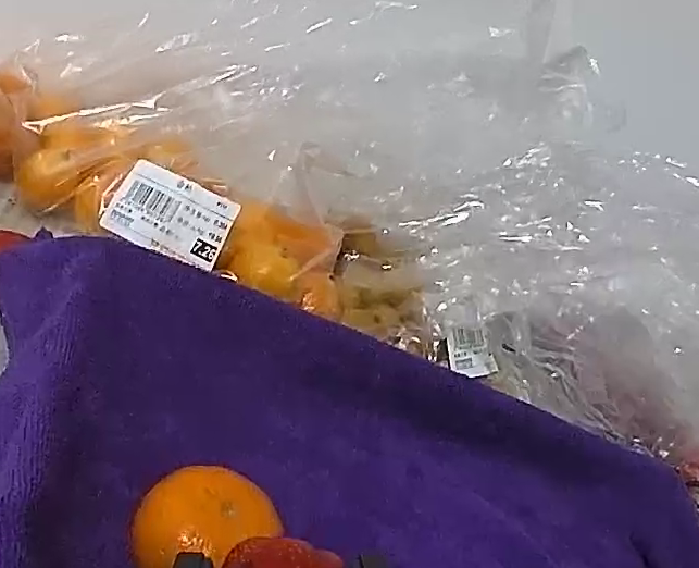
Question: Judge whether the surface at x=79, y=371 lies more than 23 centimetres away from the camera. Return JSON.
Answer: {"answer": false}

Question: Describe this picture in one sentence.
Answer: An orange citrus fruit and a red object sit by the gripper in front of a purple cloth, with clear plastic bags of fruit with price labels behind it.

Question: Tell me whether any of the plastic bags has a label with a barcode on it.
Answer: Yes, there is a barcode label on a plastic bag.

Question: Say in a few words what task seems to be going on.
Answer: Handling or sorting fruit.

